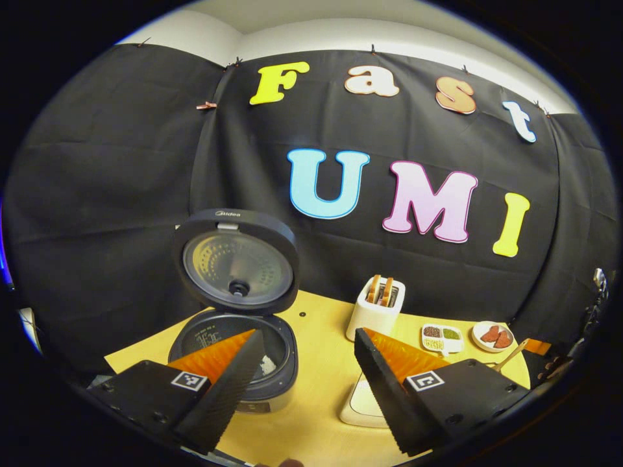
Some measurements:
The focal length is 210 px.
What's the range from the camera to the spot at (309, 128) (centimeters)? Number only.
80.3
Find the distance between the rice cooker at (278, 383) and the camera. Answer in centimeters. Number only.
24.4
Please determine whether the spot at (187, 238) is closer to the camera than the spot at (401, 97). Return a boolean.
True
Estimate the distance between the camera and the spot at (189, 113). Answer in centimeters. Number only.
78.3
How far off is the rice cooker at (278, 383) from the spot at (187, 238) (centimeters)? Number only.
30.7
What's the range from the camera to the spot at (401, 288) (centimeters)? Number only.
58.4
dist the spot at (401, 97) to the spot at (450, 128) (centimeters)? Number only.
25.7
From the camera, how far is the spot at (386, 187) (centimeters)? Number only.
73.9
